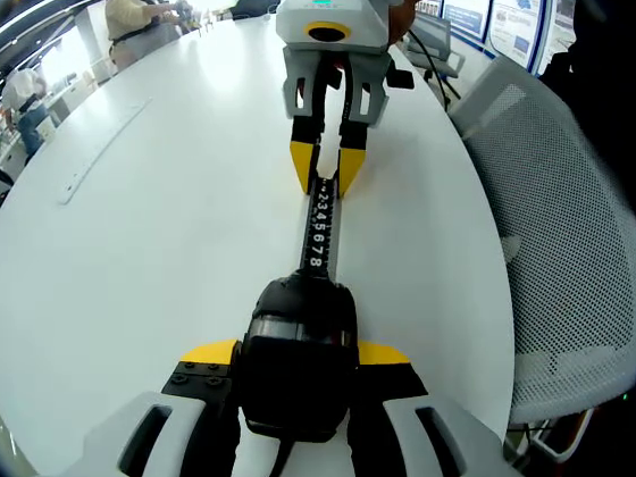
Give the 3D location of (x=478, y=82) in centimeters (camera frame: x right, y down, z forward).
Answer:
(26.2, -24.5, 25.8)

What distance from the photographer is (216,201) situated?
0.221 m

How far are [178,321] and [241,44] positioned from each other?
789 millimetres

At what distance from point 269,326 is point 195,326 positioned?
0.391 ft

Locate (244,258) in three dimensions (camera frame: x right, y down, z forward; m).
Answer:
(-0.060, 0.016, 0.191)

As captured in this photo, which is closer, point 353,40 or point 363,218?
point 353,40

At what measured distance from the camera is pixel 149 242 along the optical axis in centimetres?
19.4

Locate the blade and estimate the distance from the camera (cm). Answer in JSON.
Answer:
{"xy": [320, 228], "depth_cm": 19.9}

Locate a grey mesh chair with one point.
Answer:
(557, 240)

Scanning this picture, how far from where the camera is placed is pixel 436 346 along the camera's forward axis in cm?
15.7

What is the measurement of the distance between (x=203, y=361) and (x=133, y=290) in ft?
0.483

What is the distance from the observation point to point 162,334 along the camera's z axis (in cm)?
15.1

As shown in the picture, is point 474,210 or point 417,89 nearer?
point 474,210

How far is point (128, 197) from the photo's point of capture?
224 millimetres

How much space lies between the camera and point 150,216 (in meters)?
0.210

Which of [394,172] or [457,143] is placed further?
[457,143]

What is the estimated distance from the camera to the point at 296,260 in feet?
0.628

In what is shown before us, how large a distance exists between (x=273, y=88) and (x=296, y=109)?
0.243 m

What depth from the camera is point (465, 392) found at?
0.135 m
